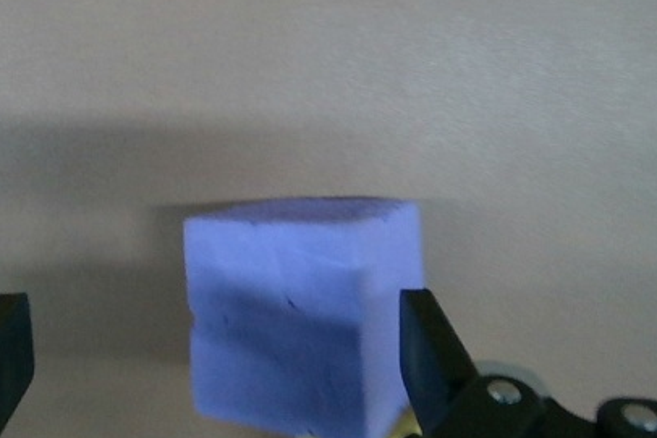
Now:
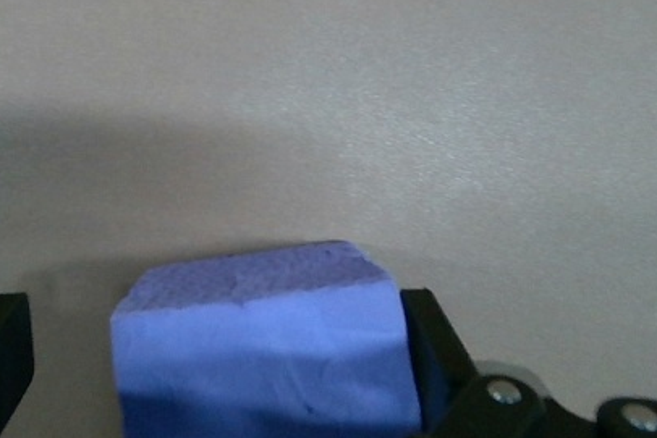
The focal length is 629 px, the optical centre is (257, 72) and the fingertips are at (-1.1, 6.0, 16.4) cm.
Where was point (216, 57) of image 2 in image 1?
[235, 66]
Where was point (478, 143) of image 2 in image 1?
[440, 108]
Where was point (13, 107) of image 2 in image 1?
[94, 119]
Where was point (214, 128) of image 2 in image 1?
[240, 118]
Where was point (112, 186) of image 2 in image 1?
[172, 168]
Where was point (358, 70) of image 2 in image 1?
[342, 63]
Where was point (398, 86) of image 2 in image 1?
[375, 72]
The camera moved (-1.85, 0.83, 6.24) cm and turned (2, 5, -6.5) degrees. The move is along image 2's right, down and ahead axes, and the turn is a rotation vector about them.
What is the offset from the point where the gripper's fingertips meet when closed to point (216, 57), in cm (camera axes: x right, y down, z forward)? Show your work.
Match in image 1: (235, 66)
Lens distortion: small
With the camera's turn undone = (235, 66) rotated by (-2, -5, 6.5) degrees = (179, 82)
Disparity in x = 179 - 216 = -37 px
Pixels from centre = 179 - 257 = -78 px
Depth = (focal length * move right - pixels from centre * move ahead) / disparity = (629 * (-1.85) - (-78) * 6.24) / (-37) = (-1163.65 - (-486.72)) / (-37) = -676.93 / (-37) = 18.3 cm
Right of the camera = (x - centre x) * depth / focal length = (216 - 257) * 18.3 / 629 = -1.2 cm
Down from the camera = (y - centre y) * depth / focal length = (57 - 72) * 18.3 / 629 = -0.4 cm
Offset = (right, down, depth) - fingertips = (-1.2, -0.4, 18.3) - (-1.1, 6.0, 16.4) = (-0.1, -6.4, 1.9) cm
Would closing now pinch that exact spot? no
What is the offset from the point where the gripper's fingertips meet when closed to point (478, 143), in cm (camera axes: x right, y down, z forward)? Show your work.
Match in image 1: (440, 108)
Lens distortion: small
With the camera's turn undone = (440, 108) rotated by (-2, -5, 6.5) degrees = (376, 146)
Disparity in x = 376 - 478 = -102 px
Pixels from centre = 376 - 257 = 119 px
Depth = (focal length * move right - pixels from centre * move ahead) / disparity = (629 * (-1.85) - 119 * 6.24) / (-102) = (-1163.65 - 742.56) / (-102) = -1906.21 / (-102) = 18.7 cm
Right of the camera = (x - centre x) * depth / focal length = (478 - 257) * 18.7 / 629 = 6.6 cm
Down from the camera = (y - centre y) * depth / focal length = (143 - 72) * 18.7 / 629 = 2.1 cm
Offset = (right, down, depth) - fingertips = (6.6, 2.1, 18.7) - (-1.1, 6.0, 16.4) = (7.7, -3.9, 2.3) cm
Would closing now pinch that exact spot? no
